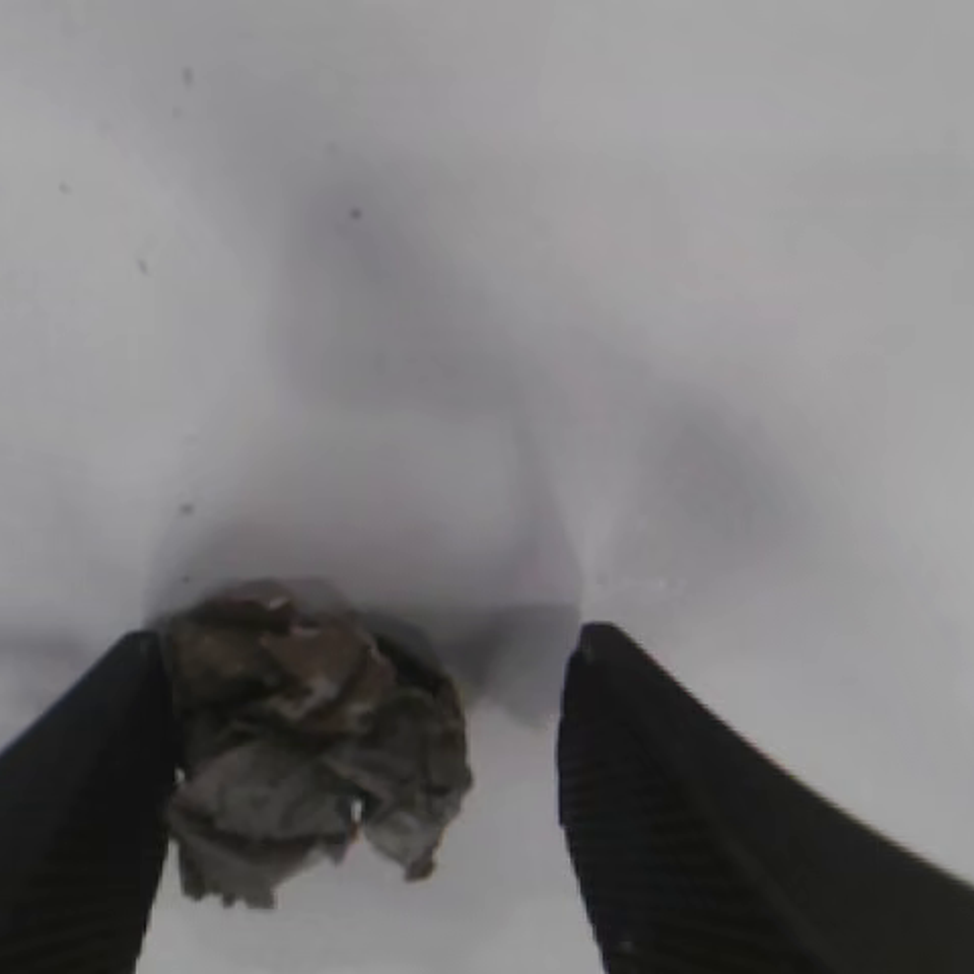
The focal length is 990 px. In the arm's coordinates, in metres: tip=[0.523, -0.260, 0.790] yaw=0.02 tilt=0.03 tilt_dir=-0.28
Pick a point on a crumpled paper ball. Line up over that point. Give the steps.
Crumpled paper ball: at (307, 761)
Going straight down, the gripper lands at: (361, 658)
Error right in the image ~ -0.006 m
Error up in the image ~ -0.002 m
Image right, in the arm's axes = (cos(yaw), sin(yaw)) = (cos(0.02), sin(0.02)) = (1.000, 0.020)
Image up, in the arm's axes = (-sin(yaw), cos(yaw)) = (-0.020, 1.000)
Move = error right * image right + error up * image up = -0.006 * (1.000, 0.020) + (-0.002) * (-0.020, 1.000) = (-0.006, -0.002) m
New position = tip + move = (0.523, -0.260) + (-0.006, -0.002) = (0.517, -0.262) m
Length of the move = sqrt((-0.006)**2 + (-0.002)**2) = 0.006 m
Already lined up (within 0.02 m)? 0.006 < 0.02, so yes
